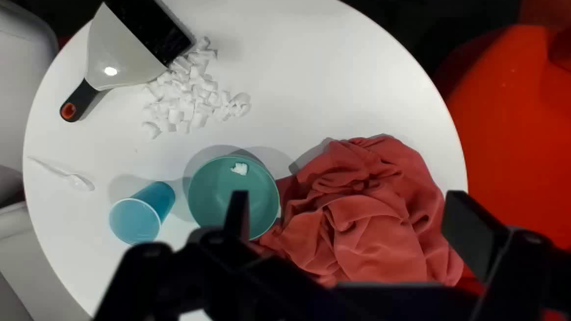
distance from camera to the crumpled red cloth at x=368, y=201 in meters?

approximately 0.609 meters

